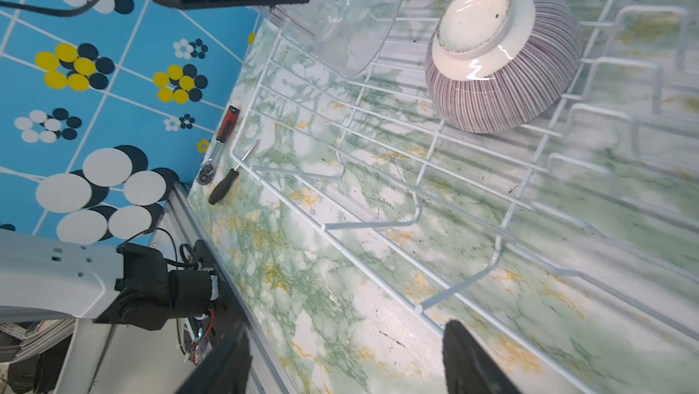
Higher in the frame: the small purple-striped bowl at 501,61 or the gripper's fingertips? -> The small purple-striped bowl at 501,61.
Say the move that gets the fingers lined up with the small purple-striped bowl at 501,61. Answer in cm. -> Right 10.4 cm, up 5.5 cm.
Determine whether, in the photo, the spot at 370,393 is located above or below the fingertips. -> Below.
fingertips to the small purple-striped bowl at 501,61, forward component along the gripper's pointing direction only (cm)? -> Approximately 14.2 cm.
